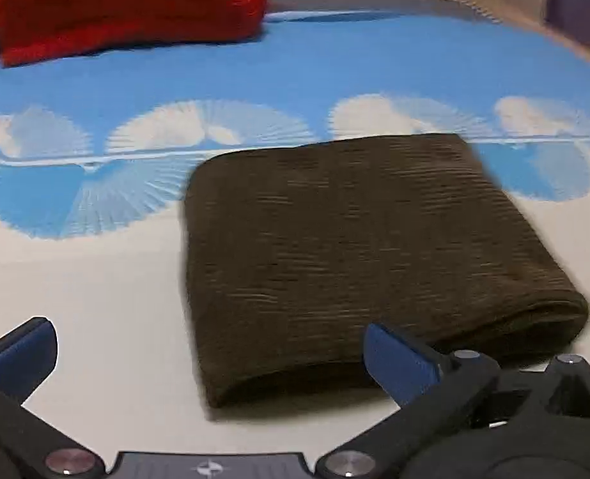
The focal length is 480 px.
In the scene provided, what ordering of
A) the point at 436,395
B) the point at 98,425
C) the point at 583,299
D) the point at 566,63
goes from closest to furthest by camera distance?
the point at 436,395, the point at 98,425, the point at 583,299, the point at 566,63

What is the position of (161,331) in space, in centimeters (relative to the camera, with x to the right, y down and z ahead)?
(-10.6, 7.5, 36.9)

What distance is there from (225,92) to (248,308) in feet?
1.66

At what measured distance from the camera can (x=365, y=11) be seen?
1141mm

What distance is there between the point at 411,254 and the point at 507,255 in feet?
0.31

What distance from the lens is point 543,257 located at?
392mm

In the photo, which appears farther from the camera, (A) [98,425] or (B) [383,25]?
(B) [383,25]

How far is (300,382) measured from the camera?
0.34 metres

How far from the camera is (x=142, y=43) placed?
3.031ft

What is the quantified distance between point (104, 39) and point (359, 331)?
2.717ft

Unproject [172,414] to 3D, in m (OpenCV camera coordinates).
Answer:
(-0.082, 0.124, 0.311)

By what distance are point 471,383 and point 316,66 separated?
2.756 feet

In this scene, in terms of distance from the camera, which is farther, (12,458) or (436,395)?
(436,395)

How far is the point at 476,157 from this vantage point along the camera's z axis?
1.616ft

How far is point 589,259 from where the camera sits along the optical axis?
471 millimetres

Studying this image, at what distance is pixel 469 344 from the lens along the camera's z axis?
1.059ft

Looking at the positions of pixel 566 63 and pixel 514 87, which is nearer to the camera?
pixel 514 87

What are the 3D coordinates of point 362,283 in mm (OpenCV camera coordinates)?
(50, 33, 349)

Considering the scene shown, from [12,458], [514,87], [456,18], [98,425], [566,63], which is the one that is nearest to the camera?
[12,458]

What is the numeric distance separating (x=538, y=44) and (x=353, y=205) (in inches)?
41.74

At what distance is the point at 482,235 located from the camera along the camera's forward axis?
0.40m

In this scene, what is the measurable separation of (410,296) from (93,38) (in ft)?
2.71

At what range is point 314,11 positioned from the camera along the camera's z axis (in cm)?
110.6
